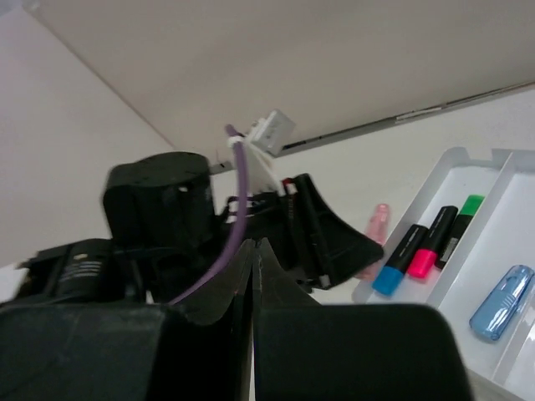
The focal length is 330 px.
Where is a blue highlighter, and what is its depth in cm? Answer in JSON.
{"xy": [393, 271], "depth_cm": 40.7}
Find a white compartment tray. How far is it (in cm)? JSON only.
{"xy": [498, 238], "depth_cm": 37.2}
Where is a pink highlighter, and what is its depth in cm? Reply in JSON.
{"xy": [378, 225], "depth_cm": 48.1}
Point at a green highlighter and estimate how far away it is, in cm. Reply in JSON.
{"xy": [474, 200], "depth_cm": 40.5}
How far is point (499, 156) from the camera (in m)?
0.416
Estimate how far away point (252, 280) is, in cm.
9.5
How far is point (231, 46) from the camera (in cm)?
64.4
